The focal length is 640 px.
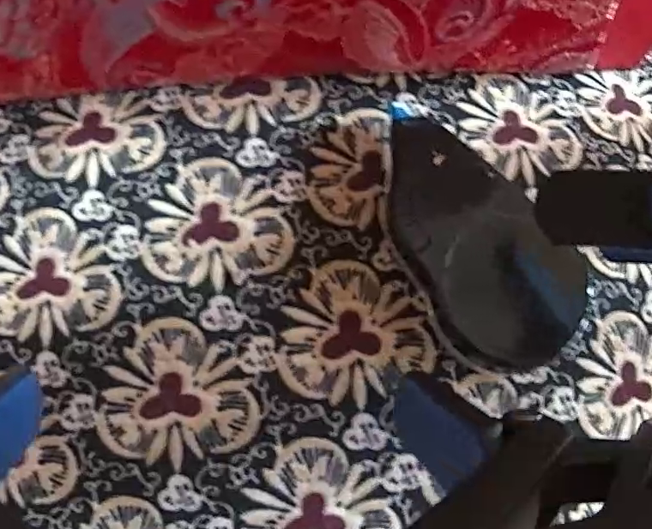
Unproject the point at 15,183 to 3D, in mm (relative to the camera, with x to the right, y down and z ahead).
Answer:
(-90, -23, 170)

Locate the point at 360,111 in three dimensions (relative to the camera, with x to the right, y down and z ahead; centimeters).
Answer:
(1.1, -4.5, 18.7)

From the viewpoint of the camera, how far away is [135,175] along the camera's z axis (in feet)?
0.573

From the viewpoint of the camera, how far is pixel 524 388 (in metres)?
0.165

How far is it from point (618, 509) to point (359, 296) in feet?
0.346

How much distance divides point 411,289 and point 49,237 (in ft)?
0.329

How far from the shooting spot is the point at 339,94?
0.188 m

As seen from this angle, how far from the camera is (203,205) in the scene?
0.173 meters

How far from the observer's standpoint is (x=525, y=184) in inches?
7.23

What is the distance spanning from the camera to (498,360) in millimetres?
153

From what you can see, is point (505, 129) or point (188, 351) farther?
point (505, 129)

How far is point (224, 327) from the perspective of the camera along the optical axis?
163mm

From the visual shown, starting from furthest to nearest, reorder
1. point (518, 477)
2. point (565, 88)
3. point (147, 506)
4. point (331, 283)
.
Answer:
point (565, 88) → point (331, 283) → point (147, 506) → point (518, 477)

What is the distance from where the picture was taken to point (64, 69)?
0.165 metres

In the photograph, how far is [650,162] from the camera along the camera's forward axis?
19.1cm

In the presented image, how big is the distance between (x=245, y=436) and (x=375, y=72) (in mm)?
112

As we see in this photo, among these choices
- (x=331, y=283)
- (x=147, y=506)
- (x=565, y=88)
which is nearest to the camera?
(x=147, y=506)

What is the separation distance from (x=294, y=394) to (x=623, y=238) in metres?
0.087

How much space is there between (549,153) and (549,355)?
0.067 meters

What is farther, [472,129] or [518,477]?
[472,129]

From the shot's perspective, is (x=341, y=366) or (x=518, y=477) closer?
(x=518, y=477)

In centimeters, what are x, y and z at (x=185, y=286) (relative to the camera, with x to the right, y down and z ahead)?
(-3.6, 0.6, 16.5)

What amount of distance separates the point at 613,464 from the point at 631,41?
15.2cm
